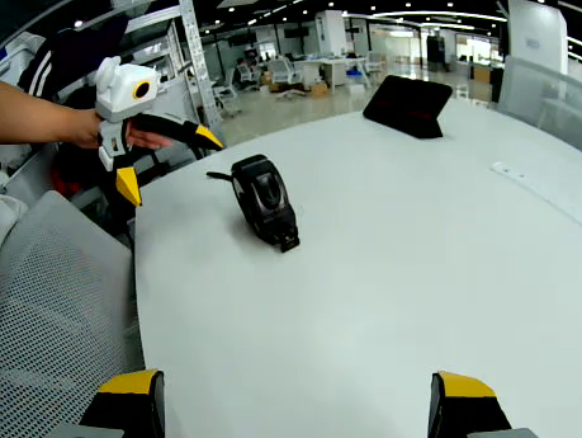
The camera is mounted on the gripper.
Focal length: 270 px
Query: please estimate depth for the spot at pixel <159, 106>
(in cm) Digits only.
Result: 108.8
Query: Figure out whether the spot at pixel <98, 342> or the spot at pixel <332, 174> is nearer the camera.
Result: spot at pixel <98, 342>
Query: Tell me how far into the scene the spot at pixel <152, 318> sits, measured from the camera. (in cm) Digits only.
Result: 23.9
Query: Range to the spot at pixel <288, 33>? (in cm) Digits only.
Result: 489.5
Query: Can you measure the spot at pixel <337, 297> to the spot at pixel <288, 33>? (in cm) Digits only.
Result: 625.9
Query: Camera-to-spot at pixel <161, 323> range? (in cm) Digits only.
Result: 23.2
